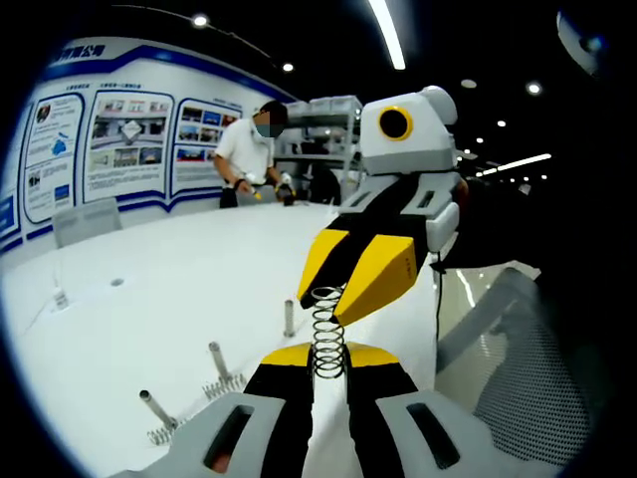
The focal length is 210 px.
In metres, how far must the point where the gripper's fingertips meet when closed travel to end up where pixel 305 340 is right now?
0.18

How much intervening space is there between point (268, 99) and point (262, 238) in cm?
301.9

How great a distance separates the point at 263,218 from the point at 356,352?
1013 mm

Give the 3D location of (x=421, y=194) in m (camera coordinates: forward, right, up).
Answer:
(0.125, 0.064, 0.033)

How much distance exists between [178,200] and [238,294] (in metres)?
2.22

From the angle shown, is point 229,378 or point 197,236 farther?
point 197,236

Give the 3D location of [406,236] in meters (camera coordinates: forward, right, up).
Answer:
(0.099, 0.041, 0.004)

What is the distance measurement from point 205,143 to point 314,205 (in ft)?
5.33

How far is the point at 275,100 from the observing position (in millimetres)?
2762

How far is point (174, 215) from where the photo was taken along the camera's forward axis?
6.349 feet

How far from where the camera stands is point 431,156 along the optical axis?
0.13 m

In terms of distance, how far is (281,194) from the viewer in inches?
62.23

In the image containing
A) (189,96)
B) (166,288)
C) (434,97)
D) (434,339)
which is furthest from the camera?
(189,96)

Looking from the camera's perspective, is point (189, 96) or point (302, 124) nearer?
point (189, 96)

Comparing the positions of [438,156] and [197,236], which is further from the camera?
[197,236]

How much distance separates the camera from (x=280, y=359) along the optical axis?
0.08m

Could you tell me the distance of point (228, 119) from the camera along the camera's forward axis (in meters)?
2.17

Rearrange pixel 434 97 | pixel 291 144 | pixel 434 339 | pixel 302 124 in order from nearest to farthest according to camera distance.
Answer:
pixel 434 97 → pixel 434 339 → pixel 291 144 → pixel 302 124

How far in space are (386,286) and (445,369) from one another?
11.21 inches

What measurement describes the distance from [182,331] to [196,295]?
0.344 ft

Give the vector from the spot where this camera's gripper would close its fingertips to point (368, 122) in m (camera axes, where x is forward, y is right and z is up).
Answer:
(0.030, 0.032, 0.155)

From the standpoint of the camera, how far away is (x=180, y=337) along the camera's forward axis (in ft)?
0.76

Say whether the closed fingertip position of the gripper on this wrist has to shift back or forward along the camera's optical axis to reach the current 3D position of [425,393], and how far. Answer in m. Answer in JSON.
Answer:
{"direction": "back", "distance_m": 0.063}

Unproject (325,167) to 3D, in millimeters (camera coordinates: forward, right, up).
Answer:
(2486, 23, 946)

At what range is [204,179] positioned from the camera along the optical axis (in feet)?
7.14

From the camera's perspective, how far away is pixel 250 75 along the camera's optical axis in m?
2.12

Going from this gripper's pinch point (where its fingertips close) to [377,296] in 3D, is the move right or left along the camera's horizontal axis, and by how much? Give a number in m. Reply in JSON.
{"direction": "right", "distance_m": 0.020}
